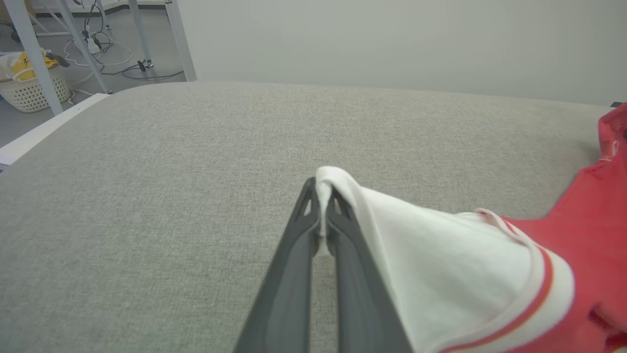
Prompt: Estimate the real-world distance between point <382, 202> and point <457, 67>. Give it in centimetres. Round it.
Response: Close to 62 centimetres.

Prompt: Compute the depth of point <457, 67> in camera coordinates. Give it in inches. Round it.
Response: I'd estimate 22 inches.

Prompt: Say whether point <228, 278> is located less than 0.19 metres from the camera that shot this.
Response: Yes

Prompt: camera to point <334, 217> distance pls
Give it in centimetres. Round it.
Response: Depth: 8 centimetres.

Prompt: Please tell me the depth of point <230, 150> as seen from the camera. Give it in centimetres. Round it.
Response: 23 centimetres from the camera.

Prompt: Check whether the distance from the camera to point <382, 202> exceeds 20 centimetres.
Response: No

